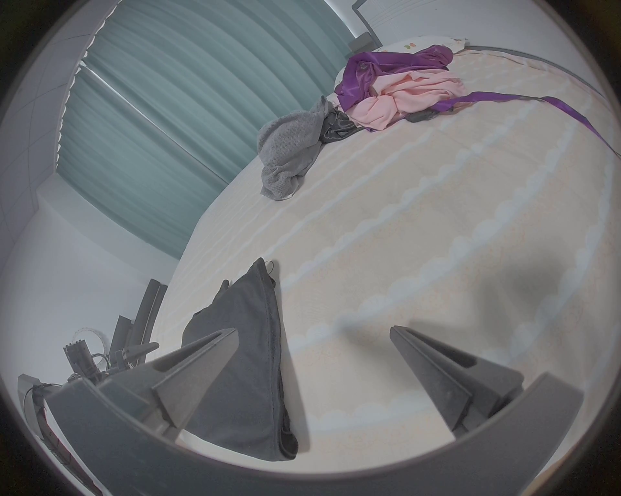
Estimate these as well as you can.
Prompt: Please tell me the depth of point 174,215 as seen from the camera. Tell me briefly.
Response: Point 174,215 sits 1.633 metres from the camera.

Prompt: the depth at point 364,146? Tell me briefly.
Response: Seen from the camera, point 364,146 lies at a depth of 0.259 metres.

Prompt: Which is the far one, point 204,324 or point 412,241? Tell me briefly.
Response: Of the two, point 204,324 and point 412,241, the farther is point 204,324.

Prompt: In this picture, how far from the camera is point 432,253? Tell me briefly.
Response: Point 432,253 appears at a camera distance of 0.115 metres.

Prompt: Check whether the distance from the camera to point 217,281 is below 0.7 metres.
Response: yes

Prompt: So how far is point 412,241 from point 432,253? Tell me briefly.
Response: distance from point 412,241 to point 432,253 is roughly 0.021 metres

